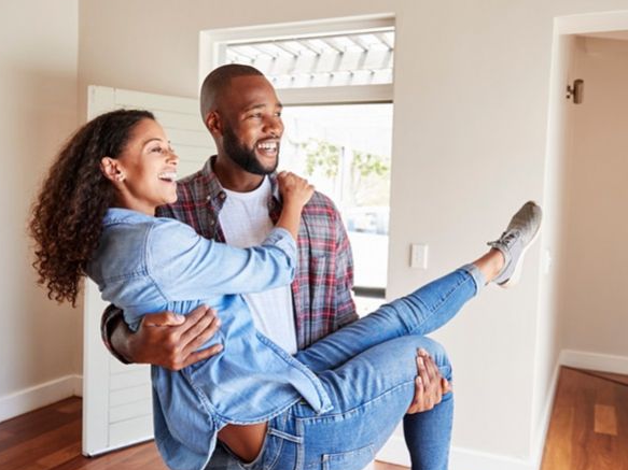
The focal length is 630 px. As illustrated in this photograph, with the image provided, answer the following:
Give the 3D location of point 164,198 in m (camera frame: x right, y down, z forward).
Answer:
(-0.30, -0.07, 1.25)

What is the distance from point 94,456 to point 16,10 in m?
2.50

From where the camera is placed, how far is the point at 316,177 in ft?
13.7

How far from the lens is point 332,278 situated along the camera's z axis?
1.46 m

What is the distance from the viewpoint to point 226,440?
117 centimetres

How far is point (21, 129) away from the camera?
365cm

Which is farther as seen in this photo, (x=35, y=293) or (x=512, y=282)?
(x=35, y=293)

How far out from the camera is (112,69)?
12.7 feet

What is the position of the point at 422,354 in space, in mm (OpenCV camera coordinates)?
(222, 245, 1298)

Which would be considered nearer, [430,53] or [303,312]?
[303,312]

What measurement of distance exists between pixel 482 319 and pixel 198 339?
2199mm

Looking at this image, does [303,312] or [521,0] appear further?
[521,0]

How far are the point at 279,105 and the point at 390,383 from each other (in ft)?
2.18

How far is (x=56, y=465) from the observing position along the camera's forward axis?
10.1 feet

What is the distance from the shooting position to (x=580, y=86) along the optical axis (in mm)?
4611

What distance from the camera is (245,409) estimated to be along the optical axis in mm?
1110

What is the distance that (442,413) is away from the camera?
1347 millimetres

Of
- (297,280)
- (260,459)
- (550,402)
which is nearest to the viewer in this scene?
(260,459)

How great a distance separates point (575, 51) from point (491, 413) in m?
2.93

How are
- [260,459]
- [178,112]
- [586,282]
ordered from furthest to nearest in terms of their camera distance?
[586,282], [178,112], [260,459]

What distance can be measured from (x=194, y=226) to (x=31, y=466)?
2.28 meters

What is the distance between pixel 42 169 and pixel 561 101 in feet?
9.92

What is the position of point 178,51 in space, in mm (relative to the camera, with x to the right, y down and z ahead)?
(-780, -1056, 3657)
